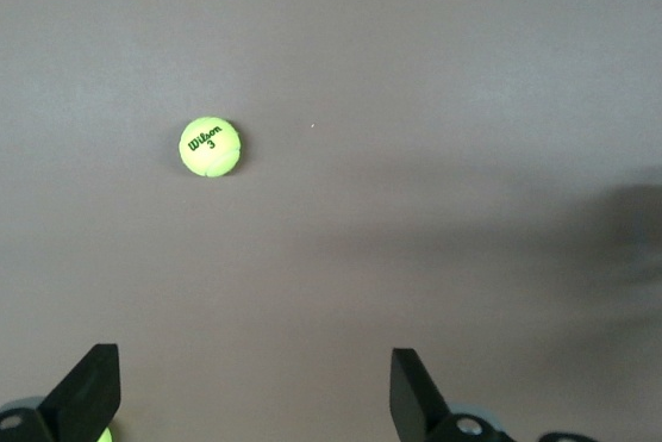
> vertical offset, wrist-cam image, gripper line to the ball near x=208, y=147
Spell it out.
up: eighty-nine millimetres
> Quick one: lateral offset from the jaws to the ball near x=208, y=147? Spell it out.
left: seventy-two millimetres
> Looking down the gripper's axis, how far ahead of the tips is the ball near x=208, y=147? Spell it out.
three hundred forty-five millimetres
